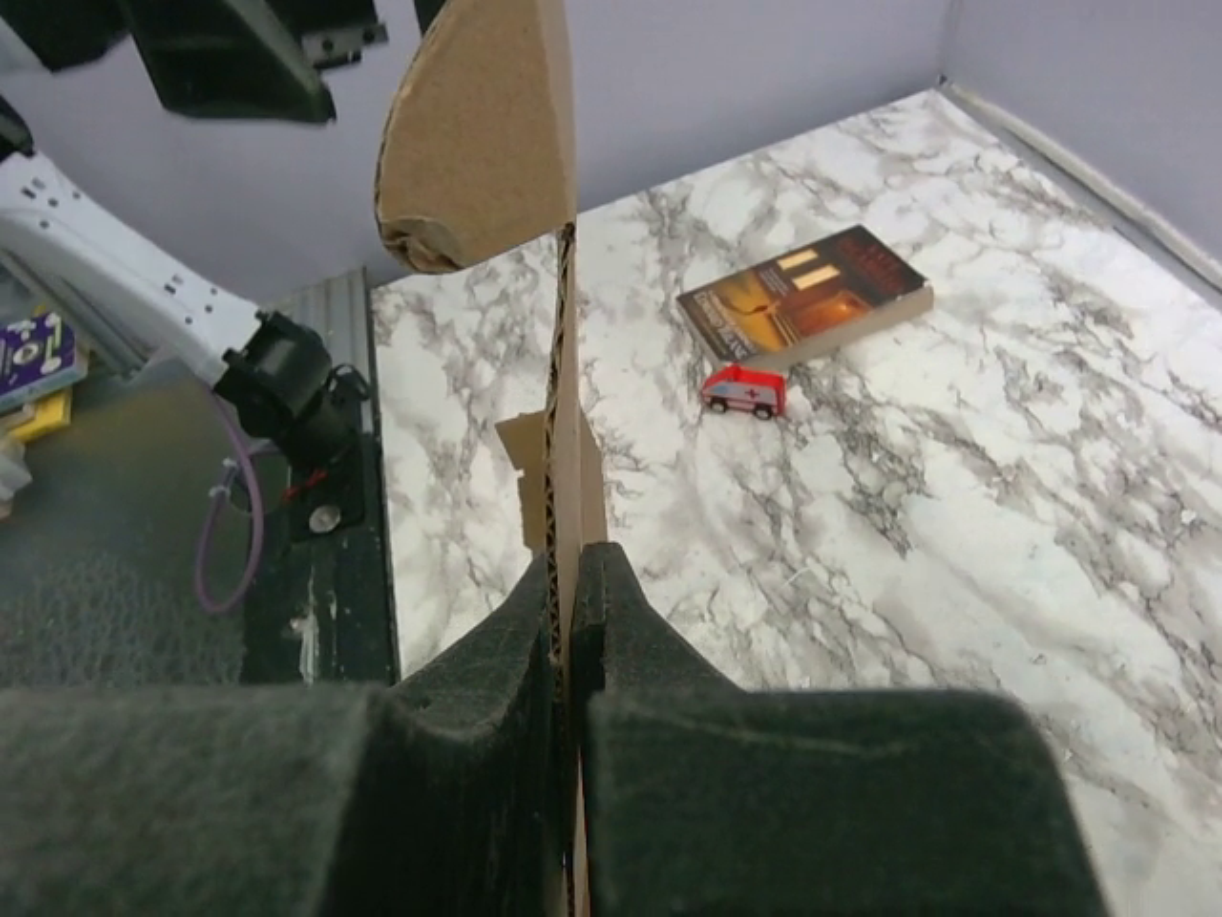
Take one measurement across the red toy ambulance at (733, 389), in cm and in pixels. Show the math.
True size ≈ 6.6 cm
Edge pixels: (703, 385), (783, 397)
Size in pixels = √((783 − 703)² + (397 − 385)²) = 81 px
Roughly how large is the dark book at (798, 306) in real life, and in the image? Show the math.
True size ≈ 19.6 cm
Edge pixels: (703, 344), (905, 264)
Size in pixels = √((905 − 703)² + (344 − 264)²) = 217 px
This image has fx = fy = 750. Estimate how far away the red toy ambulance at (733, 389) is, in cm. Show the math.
Depth = focal length × true size ÷ size in pixels = 750 × 6.6 ÷ 81 = 61.1 cm
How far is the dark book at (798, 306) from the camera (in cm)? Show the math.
Depth = focal length × true size ÷ size in pixels = 750 × 19.6 ÷ 217 = 67.7 cm
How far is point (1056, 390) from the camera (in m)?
0.583
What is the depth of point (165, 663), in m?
0.617
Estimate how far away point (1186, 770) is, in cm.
41.3
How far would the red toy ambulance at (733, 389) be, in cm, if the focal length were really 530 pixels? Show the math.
Depth = focal length × true size ÷ size in pixels = 530 × 6.6 ÷ 81 = 43.2 cm
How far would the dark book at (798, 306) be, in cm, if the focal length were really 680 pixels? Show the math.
Depth = focal length × true size ÷ size in pixels = 680 × 19.6 ÷ 217 = 61.4 cm
